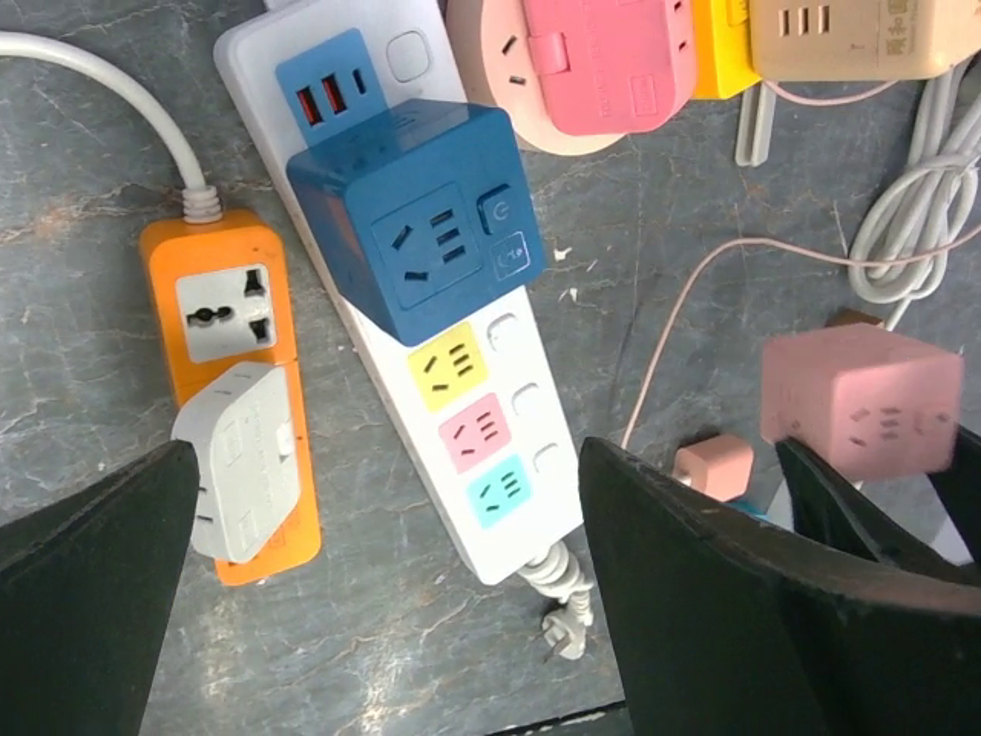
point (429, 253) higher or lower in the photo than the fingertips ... higher
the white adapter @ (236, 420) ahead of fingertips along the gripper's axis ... 4.9 centimeters
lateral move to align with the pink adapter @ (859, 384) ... right by 21.0 centimeters
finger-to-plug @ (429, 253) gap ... 8.0 centimeters
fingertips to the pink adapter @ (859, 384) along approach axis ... 9.9 centimeters
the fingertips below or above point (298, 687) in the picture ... above
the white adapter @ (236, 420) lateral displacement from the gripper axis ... left by 5.1 centimeters
